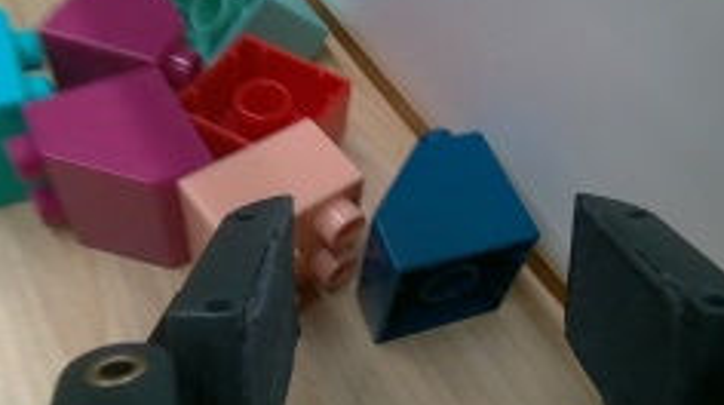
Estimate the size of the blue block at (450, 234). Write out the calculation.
Real span ≈ 4.6 cm
Endpoints: (390, 338), (495, 158)
Apparent span = √((495 - 390)² + (338 - 158)²) = 208 px
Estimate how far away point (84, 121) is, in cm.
13.4
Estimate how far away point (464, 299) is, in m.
0.150
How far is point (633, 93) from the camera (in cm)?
11.3
